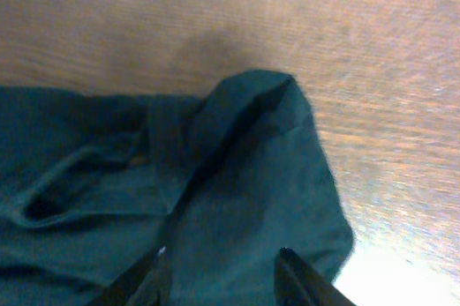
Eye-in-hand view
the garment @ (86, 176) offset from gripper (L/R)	Left 8.0 centimeters.
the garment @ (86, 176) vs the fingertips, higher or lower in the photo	Higher.
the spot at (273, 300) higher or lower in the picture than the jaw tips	Lower.
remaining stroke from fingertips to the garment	7.8 centimeters.
